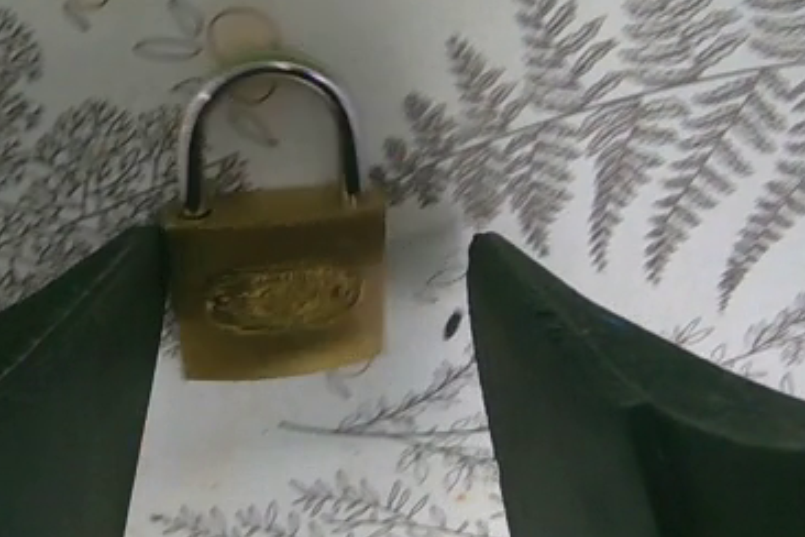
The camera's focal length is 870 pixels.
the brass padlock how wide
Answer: 3.7 centimeters
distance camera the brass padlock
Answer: 15.0 centimeters
